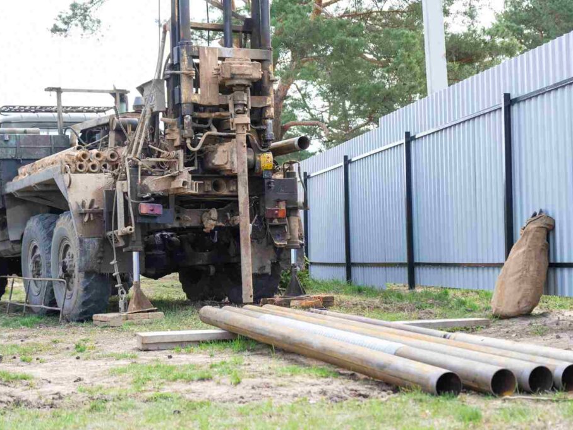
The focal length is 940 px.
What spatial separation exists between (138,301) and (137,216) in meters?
0.99

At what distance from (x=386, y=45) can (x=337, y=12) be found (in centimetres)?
207

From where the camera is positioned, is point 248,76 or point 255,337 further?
point 248,76

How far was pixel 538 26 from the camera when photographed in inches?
1334

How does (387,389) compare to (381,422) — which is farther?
(387,389)

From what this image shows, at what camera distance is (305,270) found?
51.6 ft

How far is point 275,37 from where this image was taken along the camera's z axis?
26971 millimetres

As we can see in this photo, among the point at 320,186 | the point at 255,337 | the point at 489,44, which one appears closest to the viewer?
the point at 255,337

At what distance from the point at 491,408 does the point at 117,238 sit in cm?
685

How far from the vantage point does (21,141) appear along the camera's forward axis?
13861 mm

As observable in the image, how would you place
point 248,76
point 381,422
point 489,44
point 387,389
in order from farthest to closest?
point 489,44 > point 248,76 > point 387,389 > point 381,422

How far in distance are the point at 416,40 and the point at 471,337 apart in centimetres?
2237

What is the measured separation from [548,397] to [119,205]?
6787mm

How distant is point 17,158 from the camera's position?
13.8 m

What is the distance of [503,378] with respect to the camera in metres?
5.35

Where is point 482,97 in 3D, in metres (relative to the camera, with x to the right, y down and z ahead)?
(2.43, -1.46, 11.60)

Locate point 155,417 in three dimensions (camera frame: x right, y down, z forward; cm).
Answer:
(-71, 110, 513)

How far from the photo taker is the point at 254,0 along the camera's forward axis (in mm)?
12792

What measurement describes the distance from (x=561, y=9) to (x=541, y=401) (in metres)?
29.5

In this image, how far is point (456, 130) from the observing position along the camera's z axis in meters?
12.4

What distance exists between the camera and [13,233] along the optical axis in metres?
13.8

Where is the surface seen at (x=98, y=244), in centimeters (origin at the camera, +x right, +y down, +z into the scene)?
(-225, 35, 1124)
